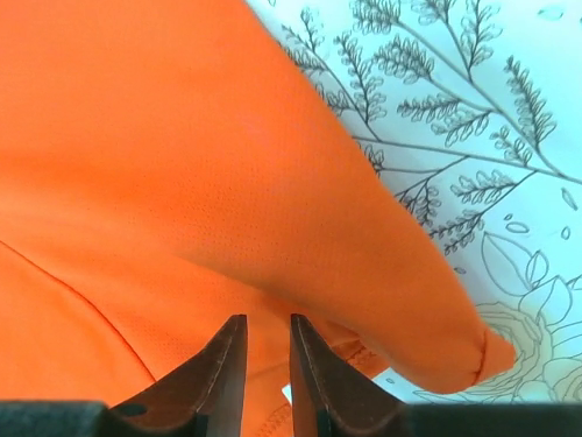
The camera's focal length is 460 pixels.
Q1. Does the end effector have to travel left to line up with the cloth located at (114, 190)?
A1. yes

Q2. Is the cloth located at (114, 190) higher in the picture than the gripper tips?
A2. yes

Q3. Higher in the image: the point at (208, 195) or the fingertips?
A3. the point at (208, 195)

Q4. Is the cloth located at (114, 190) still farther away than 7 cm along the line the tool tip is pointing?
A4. no

